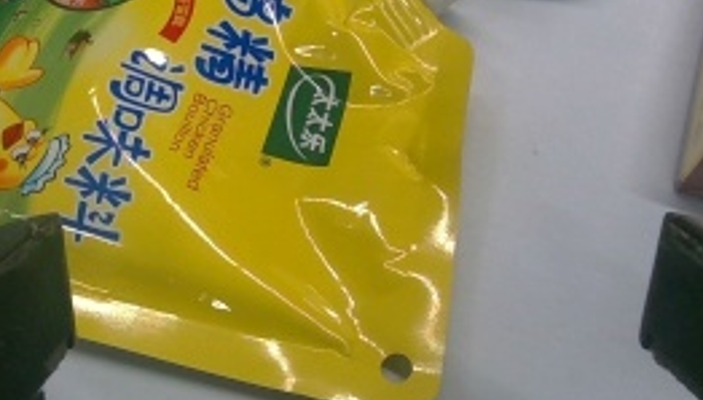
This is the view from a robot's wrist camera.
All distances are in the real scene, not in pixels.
Please estimate how far the point at x=484, y=60 lies from the point at x=516, y=269. about 2.9in
How far are the pouch at x=181, y=119 and the point at x=374, y=213 from each other? about 2.3in
From where this photo was taken, how far away is the pouch at x=181, y=119? about 6.2in
Looking at this photo, what's the depth of the point at x=401, y=261? about 5.6in
How far off is the point at x=489, y=175 from the point at x=401, y=261? about 1.7in
